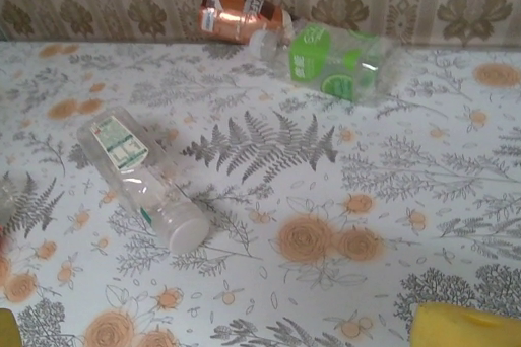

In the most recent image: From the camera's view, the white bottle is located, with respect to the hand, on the right.
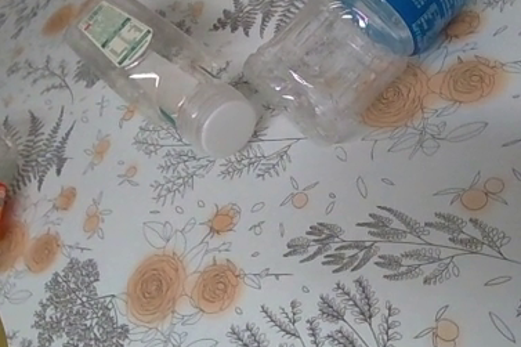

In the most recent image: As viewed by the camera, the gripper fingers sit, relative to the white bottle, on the right.
